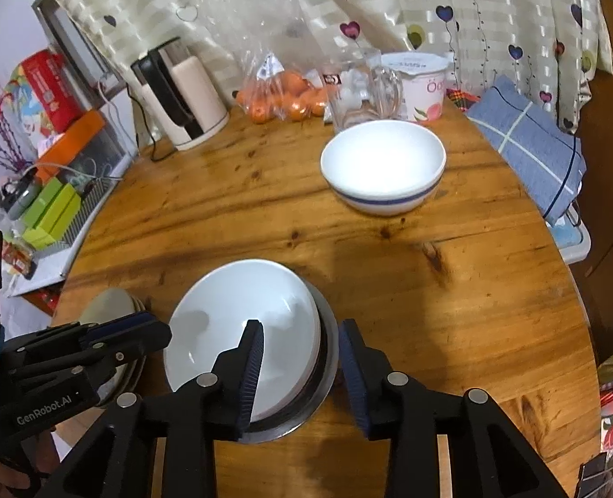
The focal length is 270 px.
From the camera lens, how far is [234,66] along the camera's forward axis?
1.667 feet

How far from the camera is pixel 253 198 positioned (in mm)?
332

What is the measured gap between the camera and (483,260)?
195mm

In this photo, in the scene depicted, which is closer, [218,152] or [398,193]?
[398,193]

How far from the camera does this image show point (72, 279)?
389mm

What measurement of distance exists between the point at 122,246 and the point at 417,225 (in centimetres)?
43.2

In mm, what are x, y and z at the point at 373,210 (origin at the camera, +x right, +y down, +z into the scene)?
(54, -31, 215)

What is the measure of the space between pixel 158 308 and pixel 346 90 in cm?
33.1

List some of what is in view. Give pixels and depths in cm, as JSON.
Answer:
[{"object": "blue-banded bowl", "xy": [382, 172], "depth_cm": 25.4}]

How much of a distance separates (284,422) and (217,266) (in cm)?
18.7

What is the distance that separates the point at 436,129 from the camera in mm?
317

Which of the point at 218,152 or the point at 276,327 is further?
the point at 218,152

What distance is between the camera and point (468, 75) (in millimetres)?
540

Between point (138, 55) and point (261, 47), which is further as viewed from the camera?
point (138, 55)

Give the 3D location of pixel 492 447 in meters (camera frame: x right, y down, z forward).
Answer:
(0.053, 0.054, 0.047)

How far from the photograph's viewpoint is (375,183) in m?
0.252

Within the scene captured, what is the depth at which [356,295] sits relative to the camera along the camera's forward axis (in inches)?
8.48

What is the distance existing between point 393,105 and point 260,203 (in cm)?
21.5
